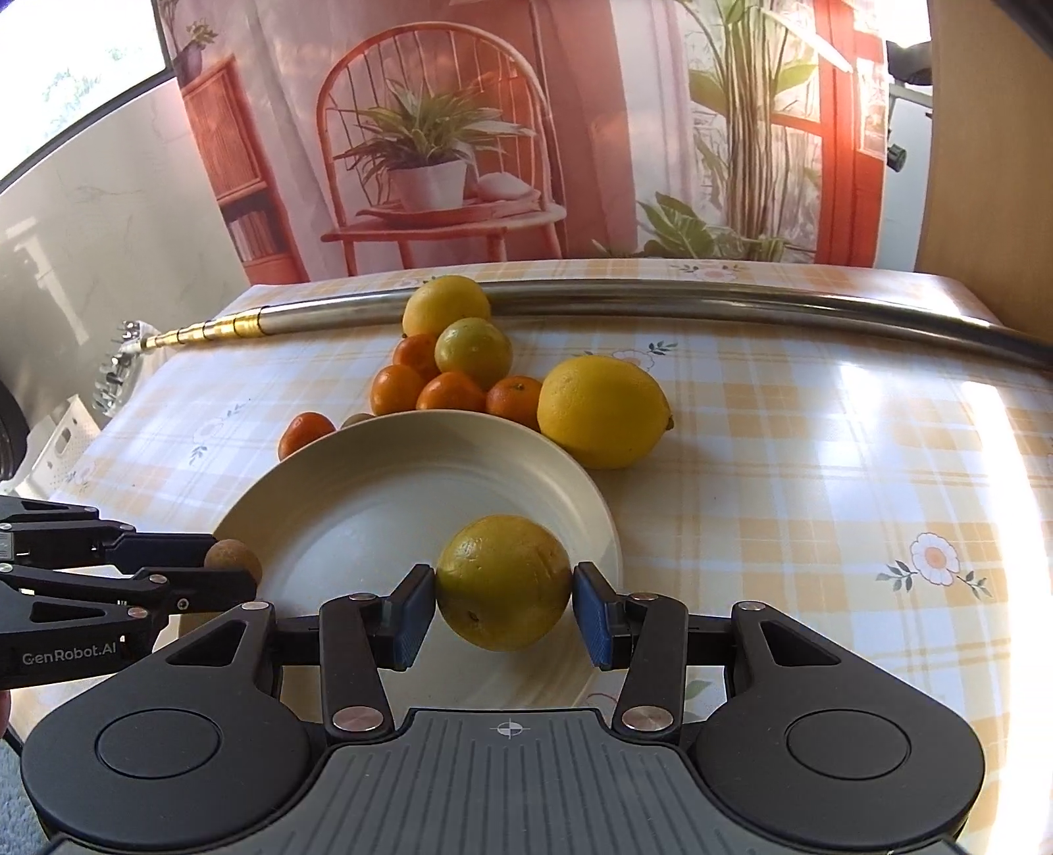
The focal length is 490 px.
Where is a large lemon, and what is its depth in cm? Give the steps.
Position in the image: (440, 301)
Edge pixels: (402, 319), (483, 291)
Size in the image = sqrt((483 - 402)**2 + (319 - 291)**2) = 86 px
Physical size ~ 5.9 cm
Distance = focal length * physical size / size in the image = 490 * 5.9 / 86 = 33.6 cm
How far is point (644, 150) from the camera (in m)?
0.58
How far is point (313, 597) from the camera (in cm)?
21.2
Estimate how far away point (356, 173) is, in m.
0.72
